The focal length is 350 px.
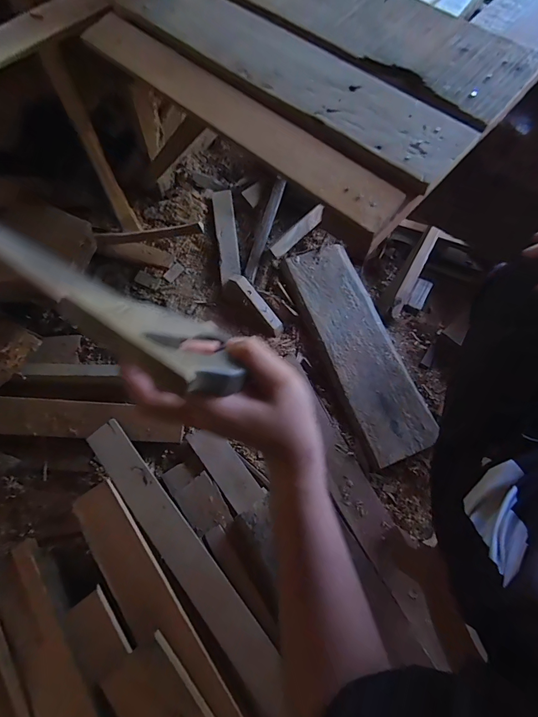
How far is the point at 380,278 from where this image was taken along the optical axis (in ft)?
3.865

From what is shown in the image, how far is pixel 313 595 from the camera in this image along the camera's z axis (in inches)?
10.87

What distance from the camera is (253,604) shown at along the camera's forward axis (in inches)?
31.33

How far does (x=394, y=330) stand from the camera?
3.653ft

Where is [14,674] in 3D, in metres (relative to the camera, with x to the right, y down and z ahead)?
(-0.474, 0.592, 0.656)

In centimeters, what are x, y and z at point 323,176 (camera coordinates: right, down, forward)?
(5.6, -18.2, 35.9)

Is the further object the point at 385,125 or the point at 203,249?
the point at 203,249

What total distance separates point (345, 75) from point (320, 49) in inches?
2.03

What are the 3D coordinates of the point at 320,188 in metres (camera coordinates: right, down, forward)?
(0.052, -0.169, 0.356)

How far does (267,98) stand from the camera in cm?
40.0

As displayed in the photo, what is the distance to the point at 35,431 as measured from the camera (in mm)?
958

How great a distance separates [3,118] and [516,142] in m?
1.155

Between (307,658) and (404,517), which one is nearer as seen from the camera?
(307,658)

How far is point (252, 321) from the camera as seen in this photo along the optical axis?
1.112 metres

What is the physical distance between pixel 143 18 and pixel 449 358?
100.0 centimetres

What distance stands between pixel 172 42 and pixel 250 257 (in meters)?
0.726

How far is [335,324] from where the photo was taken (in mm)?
1068

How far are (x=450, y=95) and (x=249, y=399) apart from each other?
15.62 inches

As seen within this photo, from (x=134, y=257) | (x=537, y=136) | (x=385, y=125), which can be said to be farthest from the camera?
(x=134, y=257)

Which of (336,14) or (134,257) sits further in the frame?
(134,257)

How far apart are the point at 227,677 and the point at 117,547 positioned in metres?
0.362

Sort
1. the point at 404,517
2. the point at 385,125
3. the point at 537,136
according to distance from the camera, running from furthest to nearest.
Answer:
the point at 404,517 > the point at 537,136 > the point at 385,125

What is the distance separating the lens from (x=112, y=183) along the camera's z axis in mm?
1033
